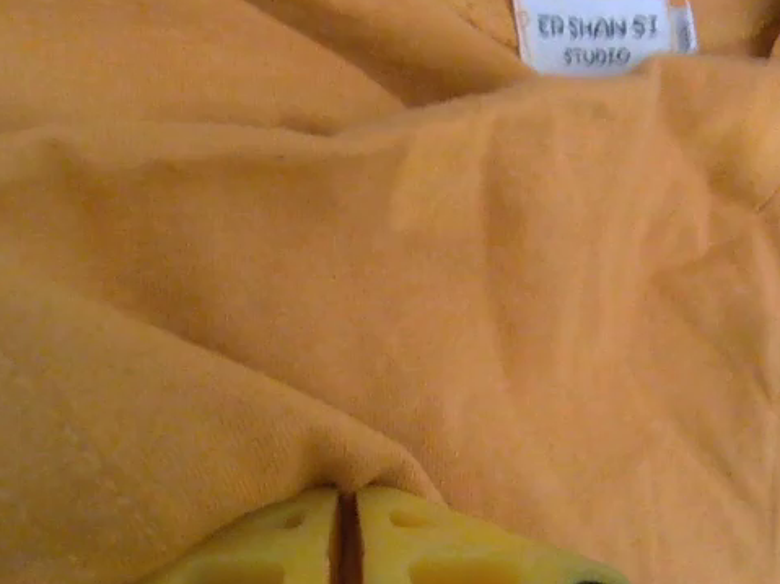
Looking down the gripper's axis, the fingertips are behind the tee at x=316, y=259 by 2cm.
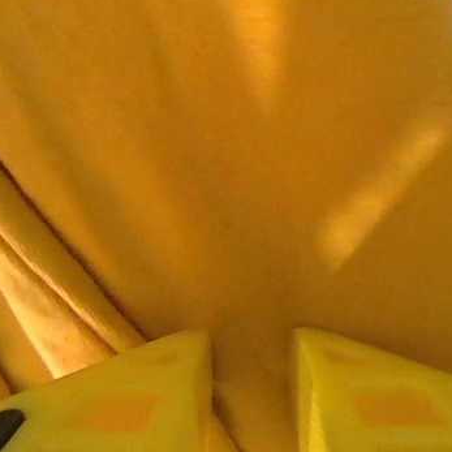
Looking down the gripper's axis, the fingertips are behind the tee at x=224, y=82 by 1cm.
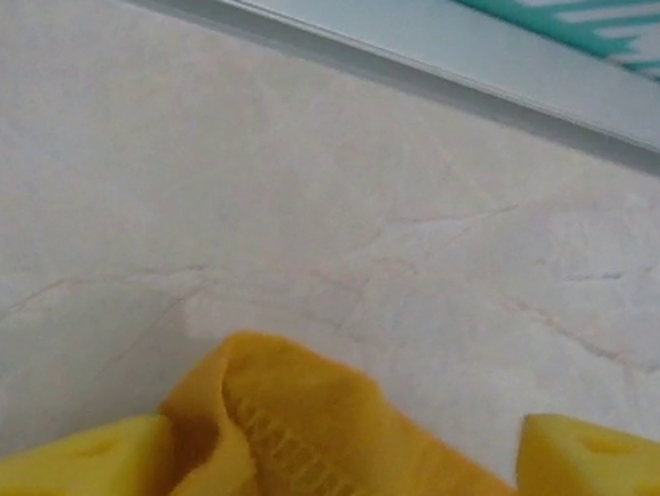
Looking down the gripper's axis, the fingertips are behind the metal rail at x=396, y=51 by 8cm.
